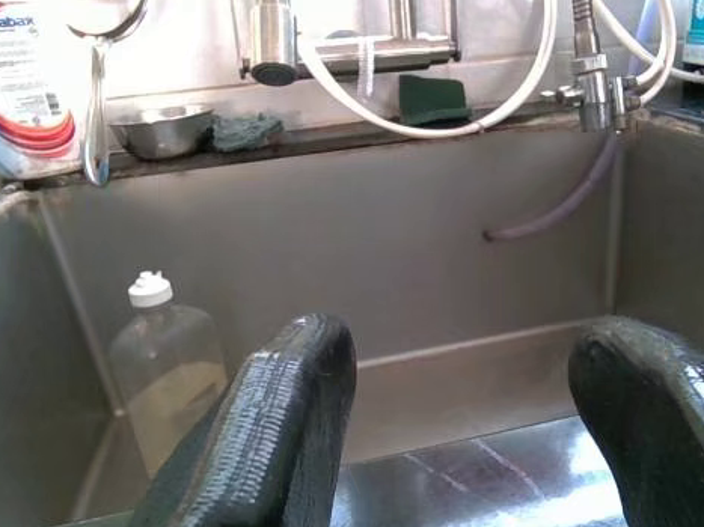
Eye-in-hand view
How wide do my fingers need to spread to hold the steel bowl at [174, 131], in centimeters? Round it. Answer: 7 cm.
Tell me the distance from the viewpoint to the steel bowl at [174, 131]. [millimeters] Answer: 485 mm.
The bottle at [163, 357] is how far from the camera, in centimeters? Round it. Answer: 45 cm.
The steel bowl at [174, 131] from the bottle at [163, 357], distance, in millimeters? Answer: 181 mm.
